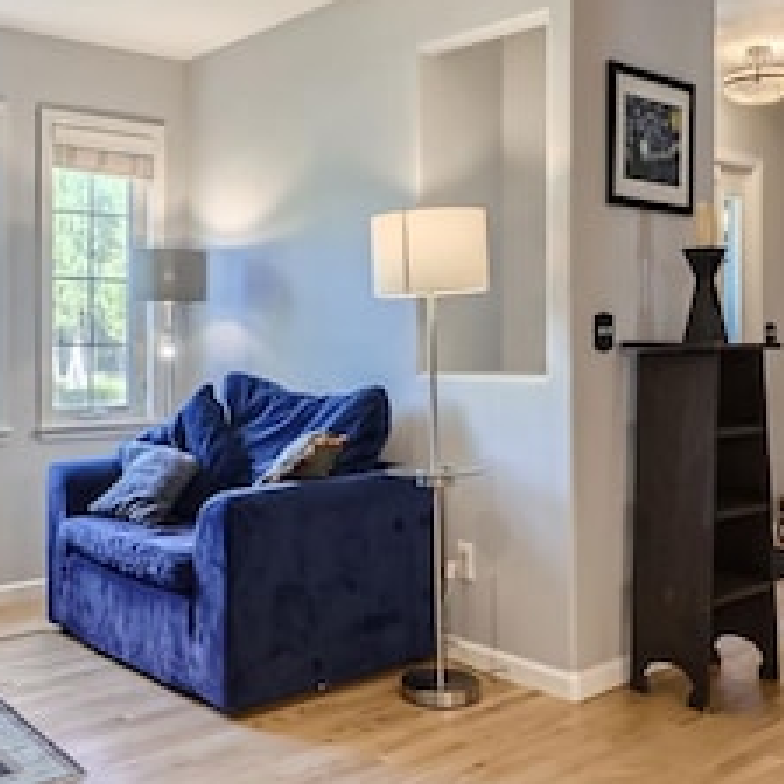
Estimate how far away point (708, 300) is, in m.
3.486
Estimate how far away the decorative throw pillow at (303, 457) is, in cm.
351.2
